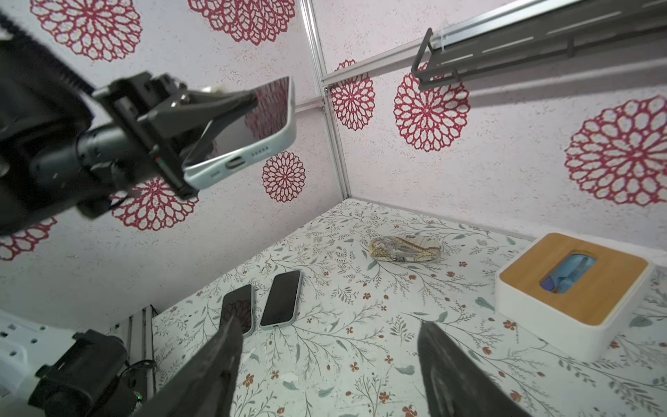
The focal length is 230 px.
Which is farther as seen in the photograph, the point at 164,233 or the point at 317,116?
the point at 317,116

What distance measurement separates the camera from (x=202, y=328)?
0.51 metres

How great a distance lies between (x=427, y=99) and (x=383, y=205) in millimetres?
349

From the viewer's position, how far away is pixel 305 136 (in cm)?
85.5

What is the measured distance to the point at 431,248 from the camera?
512 mm

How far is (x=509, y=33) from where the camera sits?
0.41m

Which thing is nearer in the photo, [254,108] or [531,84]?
[254,108]

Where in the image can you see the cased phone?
(248, 122)

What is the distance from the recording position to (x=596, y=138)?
410mm

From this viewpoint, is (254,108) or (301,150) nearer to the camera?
(254,108)

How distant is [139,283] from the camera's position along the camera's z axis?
2.025 feet

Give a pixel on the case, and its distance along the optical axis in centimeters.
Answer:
(280, 142), 13.4 centimeters

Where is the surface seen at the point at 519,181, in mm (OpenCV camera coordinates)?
(420, -45, 522)

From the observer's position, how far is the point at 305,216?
91.0cm

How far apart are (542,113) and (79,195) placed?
70.3 cm

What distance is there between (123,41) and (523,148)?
35.89 inches

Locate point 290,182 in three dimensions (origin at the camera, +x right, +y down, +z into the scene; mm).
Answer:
(-150, -67, 848)

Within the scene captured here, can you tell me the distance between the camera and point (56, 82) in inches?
7.62

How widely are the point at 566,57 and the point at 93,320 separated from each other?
1.06 meters
